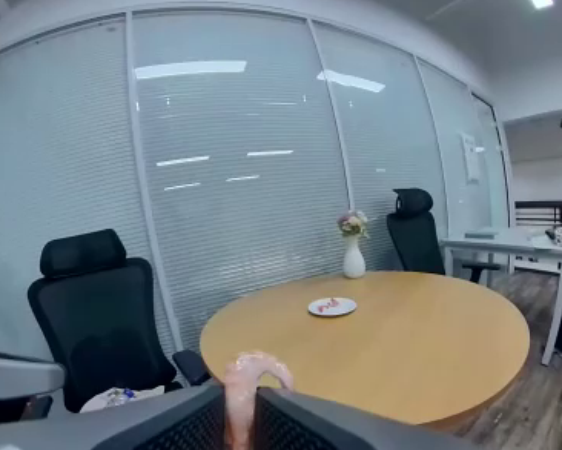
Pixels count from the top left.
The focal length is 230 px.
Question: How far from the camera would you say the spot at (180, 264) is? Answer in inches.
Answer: Roughly 38.7 inches.

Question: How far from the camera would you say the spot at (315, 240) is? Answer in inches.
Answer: Roughly 49.3 inches.

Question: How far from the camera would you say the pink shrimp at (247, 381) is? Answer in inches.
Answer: Roughly 4.0 inches.

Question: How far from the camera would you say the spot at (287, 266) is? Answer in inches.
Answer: Roughly 46.6 inches.

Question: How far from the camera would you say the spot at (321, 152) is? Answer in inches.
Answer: Roughly 51.2 inches.

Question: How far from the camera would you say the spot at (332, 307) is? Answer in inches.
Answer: Roughly 28.0 inches.

